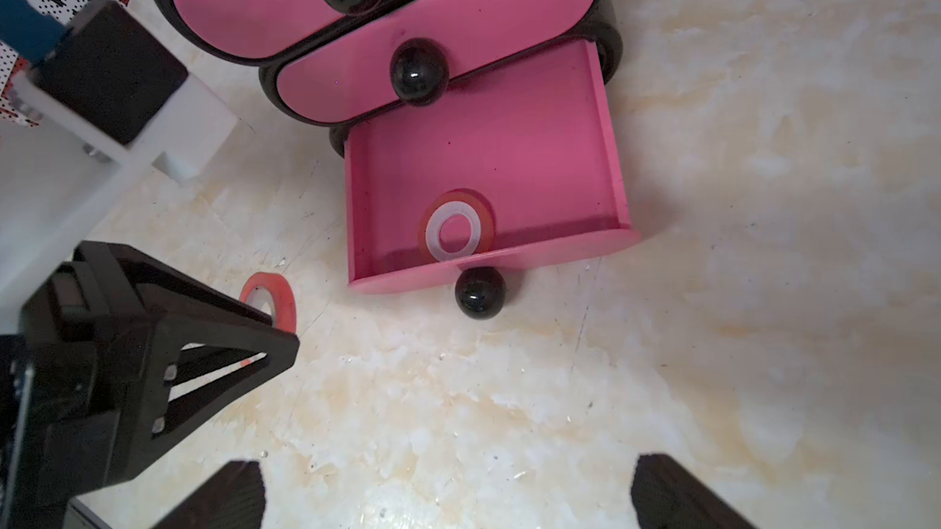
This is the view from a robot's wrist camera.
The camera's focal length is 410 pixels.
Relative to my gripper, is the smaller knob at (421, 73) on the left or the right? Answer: Left.
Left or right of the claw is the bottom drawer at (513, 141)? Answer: Should be right.
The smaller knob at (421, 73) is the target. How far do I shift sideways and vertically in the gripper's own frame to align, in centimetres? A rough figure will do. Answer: The sideways and vertical offset from the gripper's axis to the smaller knob at (421, 73) is 1 cm left and 7 cm up.
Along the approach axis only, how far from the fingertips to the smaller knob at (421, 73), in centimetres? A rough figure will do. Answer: About 17 cm, forward only.
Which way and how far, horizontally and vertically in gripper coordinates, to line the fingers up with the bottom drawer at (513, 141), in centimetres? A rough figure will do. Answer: The gripper should go 5 cm right and 3 cm up.
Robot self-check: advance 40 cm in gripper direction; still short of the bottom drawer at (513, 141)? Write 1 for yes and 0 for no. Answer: 0
